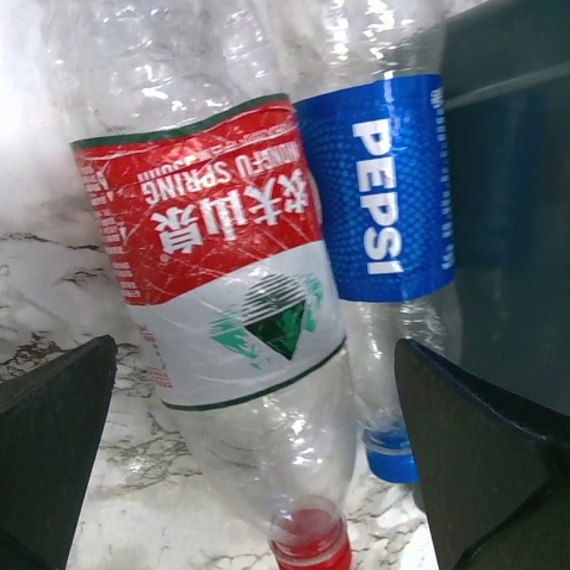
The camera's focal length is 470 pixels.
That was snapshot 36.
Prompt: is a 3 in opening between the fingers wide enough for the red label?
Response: Yes

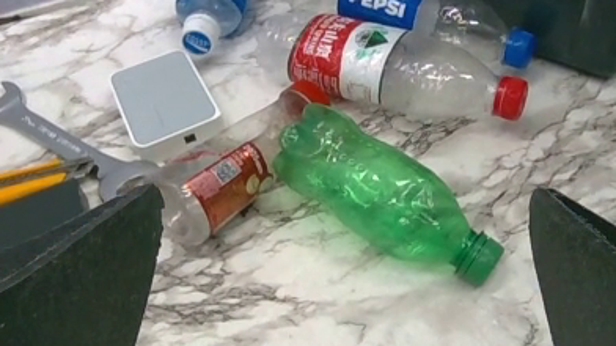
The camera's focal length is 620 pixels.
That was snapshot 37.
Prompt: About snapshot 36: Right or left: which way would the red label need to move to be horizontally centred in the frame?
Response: right

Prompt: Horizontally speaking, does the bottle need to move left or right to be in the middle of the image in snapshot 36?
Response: right

